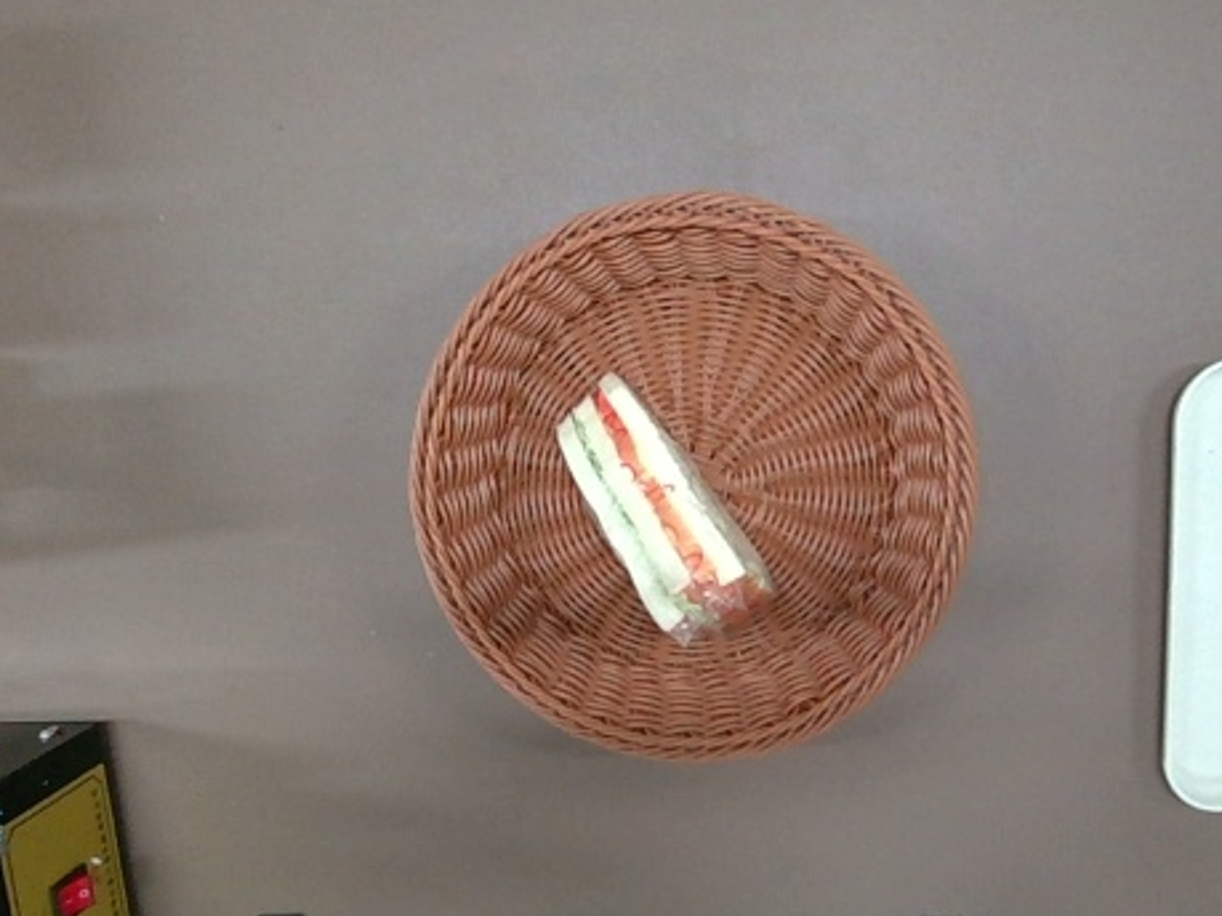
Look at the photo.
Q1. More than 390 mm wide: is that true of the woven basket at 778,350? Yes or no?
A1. No

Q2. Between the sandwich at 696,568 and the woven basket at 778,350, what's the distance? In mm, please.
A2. 149 mm

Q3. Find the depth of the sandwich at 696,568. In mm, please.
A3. 480 mm

